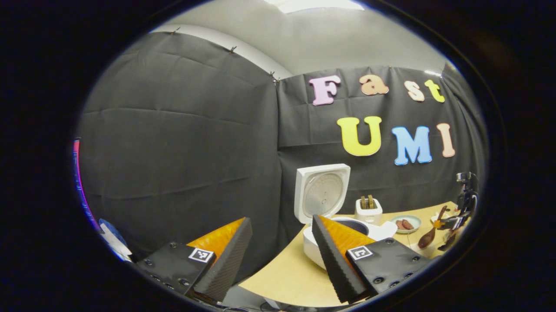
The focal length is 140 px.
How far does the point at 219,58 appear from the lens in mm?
733

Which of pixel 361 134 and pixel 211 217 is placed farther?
pixel 361 134

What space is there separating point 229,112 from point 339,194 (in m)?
0.859

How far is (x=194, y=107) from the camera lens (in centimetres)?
62.2

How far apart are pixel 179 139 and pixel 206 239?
0.656 m

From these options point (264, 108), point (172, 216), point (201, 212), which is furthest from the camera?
point (264, 108)

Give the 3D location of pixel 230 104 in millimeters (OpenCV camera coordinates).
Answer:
(-332, -423, 856)

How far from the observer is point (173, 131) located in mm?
522

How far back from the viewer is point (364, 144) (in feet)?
2.986

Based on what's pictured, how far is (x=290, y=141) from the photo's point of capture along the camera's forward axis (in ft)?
4.067

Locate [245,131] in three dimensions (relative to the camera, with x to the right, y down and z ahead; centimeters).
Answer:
(-24.2, -22.0, 96.4)

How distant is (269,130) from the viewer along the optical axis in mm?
1219

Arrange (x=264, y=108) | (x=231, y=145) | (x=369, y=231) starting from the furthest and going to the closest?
1. (x=264, y=108)
2. (x=231, y=145)
3. (x=369, y=231)

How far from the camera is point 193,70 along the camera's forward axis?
57.3cm

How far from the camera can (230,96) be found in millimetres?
849

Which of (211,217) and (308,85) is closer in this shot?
(211,217)

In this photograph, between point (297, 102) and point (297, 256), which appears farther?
point (297, 102)

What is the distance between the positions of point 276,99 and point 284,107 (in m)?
0.156

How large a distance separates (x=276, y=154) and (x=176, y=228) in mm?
1034

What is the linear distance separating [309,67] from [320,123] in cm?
256.8

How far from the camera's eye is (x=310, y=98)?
3.884 feet

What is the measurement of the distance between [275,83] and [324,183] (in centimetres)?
143.4

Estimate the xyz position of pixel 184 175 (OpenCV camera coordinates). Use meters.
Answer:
(-0.464, 0.100, 0.564)
